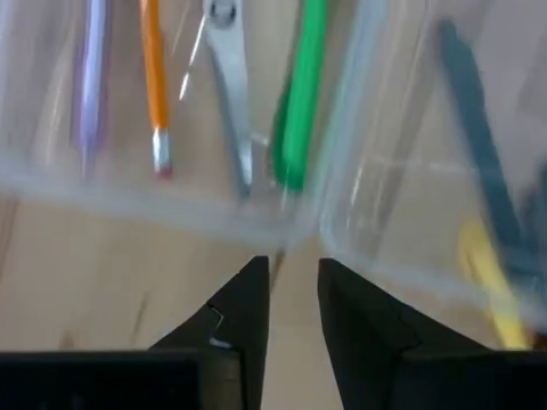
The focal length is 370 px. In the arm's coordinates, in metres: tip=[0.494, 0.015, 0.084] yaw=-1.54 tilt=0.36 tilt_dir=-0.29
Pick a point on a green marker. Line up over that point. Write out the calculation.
Green marker: pixel (294, 114)
Where the gripper would land: (267, 248)
Error right in the picture ≈ 0.010 m
Error up in the picture ≈ 0.058 m
Picture right, in the arm's axes = (cos(yaw), sin(yaw)) = (cos(-1.54), sin(-1.54)) = (0.031, -1.000)
Picture up, in the arm's axes = (-sin(yaw), cos(yaw)) = (1.000, 0.031)
Move = error right * picture right + error up * picture up = 0.010 * (0.031, -1.000) + 0.058 * (1.000, 0.031) = (0.058, -0.008) m
Target = tip + move = (0.494, 0.015) + (0.058, -0.008) = (0.552, 0.007) m
Distance to move = sqrt(0.058^2 + (-0.008)^2) = 0.059 m
Already lined up (within 0.02 m)? 0.059 >= 0.02, so no
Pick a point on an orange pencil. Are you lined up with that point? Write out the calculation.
Orange pencil: pixel (154, 84)
Where the gripper would land: (267, 248)
Error right in the picture ≈ -0.049 m
Error up in the picture ≈ 0.072 m
Picture right, in the arm's axes = (cos(yaw), sin(yaw)) = (cos(-1.54), sin(-1.54)) = (0.031, -1.000)
Picture up, in the arm's axes = (-sin(yaw), cos(yaw)) = (1.000, 0.031)
Move = error right * picture right + error up * picture up = -0.049 * (0.031, -1.000) + 0.072 * (1.000, 0.031) = (0.070, 0.051) m
Target = tip + move = (0.494, 0.015) + (0.070, 0.051) = (0.564, 0.066) m
Distance to move = sqrt(0.070^2 + 0.051^2) = 0.087 m
Lined up (within 0.02 m)? 0.087 >= 0.02, so no
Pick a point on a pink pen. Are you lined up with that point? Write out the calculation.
Pink pen: pixel (94, 79)
Where the gripper would land: (267, 248)
Error right in the picture ≈ -0.076 m
Error up in the picture ≈ 0.075 m
Picture right, in the arm's axes = (cos(yaw), sin(yaw)) = (cos(-1.54), sin(-1.54)) = (0.031, -1.000)
Picture up, in the arm's axes = (-sin(yaw), cos(yaw)) = (1.000, 0.031)
Move = error right * picture right + error up * picture up = -0.076 * (0.031, -1.000) + 0.075 * (1.000, 0.031) = (0.073, 0.078) m
Target = tip + move = (0.494, 0.015) + (0.073, 0.078) = (0.567, 0.093) m
Distance to move = sqrt(0.073^2 + 0.078^2) = 0.107 m
Lined up (within 0.02 m)? 0.107 >= 0.02, so no
